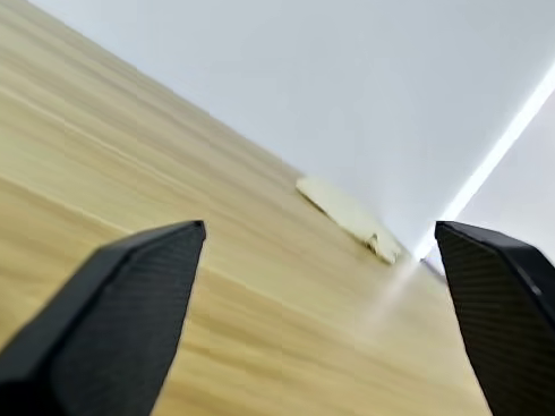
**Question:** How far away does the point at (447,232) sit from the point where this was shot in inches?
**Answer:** About 3.6 inches.

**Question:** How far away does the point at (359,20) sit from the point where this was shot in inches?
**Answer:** About 24.7 inches.

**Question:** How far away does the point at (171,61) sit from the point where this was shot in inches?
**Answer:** About 23.5 inches.

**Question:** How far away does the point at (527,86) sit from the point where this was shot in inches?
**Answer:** About 28.3 inches.

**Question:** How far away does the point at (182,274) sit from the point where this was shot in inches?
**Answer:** About 3.5 inches.

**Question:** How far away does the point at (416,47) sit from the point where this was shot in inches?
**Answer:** About 25.9 inches.

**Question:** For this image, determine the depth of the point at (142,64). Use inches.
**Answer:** Depth: 23.2 inches.

